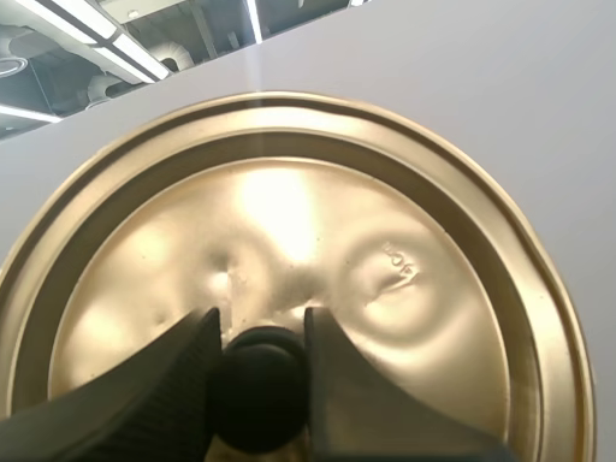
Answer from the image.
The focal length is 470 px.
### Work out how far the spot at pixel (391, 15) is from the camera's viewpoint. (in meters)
The camera is separated from the spot at pixel (391, 15) by 0.365m.

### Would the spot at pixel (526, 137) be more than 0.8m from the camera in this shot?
No.

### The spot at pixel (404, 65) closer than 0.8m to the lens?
Yes.

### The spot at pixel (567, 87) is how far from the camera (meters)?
The z-distance from the camera to the spot at pixel (567, 87) is 0.345m.

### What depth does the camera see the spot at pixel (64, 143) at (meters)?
The distance from the camera to the spot at pixel (64, 143) is 0.342m.

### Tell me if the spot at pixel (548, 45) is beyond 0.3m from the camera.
Yes.

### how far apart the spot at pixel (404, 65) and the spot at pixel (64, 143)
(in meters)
The 3D distance between the spot at pixel (404, 65) and the spot at pixel (64, 143) comes to 0.263m.

